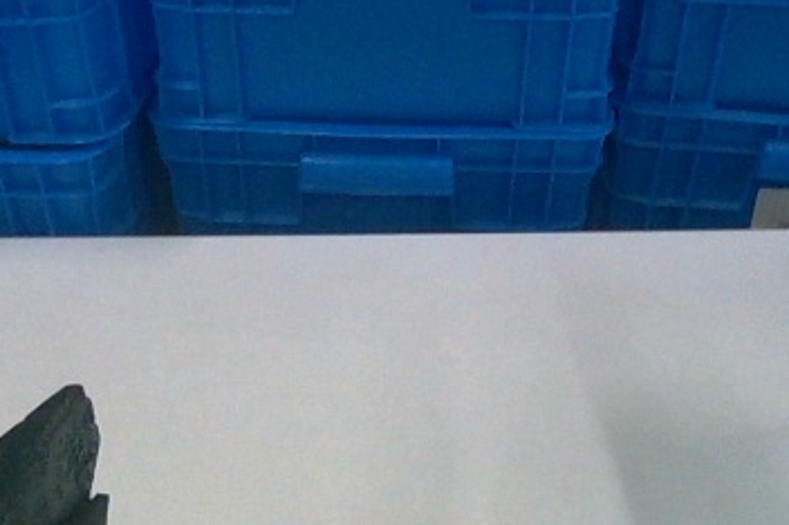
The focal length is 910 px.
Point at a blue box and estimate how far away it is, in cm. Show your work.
Pixel: (317, 180)
Edge pixels: (170, 173), (589, 182)
Size in the image = sqrt((589 - 170)^2 + (182 - 173)^2) = 419 px
Physical size ≈ 29.1 cm
Depth = focal length * physical size / size in the image = 910 * 29.1 / 419 = 63.2 cm
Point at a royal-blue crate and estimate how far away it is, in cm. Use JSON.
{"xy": [431, 1], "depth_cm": 56.3}
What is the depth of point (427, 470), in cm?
42.3
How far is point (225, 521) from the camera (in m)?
0.396
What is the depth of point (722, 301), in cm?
53.2
